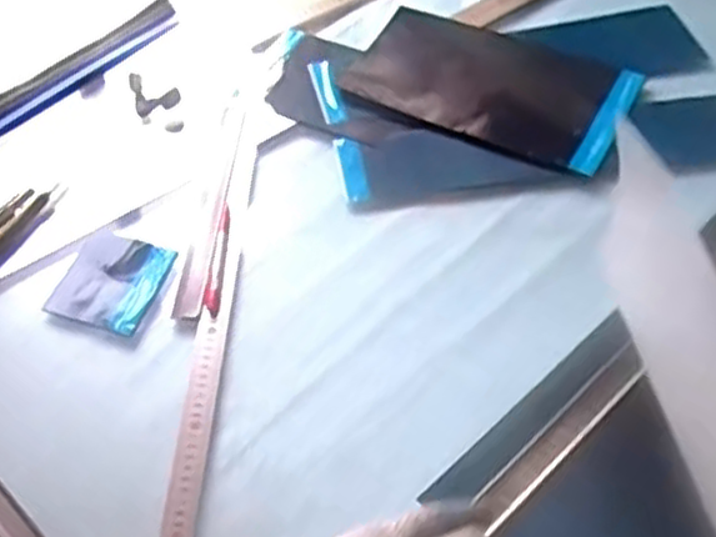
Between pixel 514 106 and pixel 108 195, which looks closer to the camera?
pixel 108 195

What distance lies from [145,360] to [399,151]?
0.38m

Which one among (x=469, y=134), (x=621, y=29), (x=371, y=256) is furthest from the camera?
(x=621, y=29)

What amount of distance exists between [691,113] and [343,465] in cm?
56.8

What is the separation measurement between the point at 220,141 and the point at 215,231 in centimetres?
15.4

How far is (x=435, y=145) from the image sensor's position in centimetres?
94.2

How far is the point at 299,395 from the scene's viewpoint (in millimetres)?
727

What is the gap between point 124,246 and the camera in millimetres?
822

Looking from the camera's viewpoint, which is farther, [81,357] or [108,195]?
[108,195]

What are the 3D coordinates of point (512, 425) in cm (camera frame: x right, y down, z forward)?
(12.6, 13.0, 69.4)

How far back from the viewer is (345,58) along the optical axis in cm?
102.5

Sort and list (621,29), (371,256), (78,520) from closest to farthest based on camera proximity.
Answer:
1. (78,520)
2. (371,256)
3. (621,29)

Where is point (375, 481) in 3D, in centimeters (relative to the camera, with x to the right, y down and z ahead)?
(1.4, 17.7, 68.0)

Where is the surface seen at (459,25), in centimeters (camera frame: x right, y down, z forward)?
(12.0, -29.5, 107.0)

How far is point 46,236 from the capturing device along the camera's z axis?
0.83 meters

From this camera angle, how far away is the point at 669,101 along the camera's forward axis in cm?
97.7

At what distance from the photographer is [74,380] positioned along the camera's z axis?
71.4 cm

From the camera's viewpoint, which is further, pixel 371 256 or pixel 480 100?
pixel 480 100

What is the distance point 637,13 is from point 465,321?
20.43 inches

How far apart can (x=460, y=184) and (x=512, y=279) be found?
13.8 cm

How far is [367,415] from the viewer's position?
2.375 feet

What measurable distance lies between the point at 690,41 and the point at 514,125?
0.836ft

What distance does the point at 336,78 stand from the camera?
3.261 ft
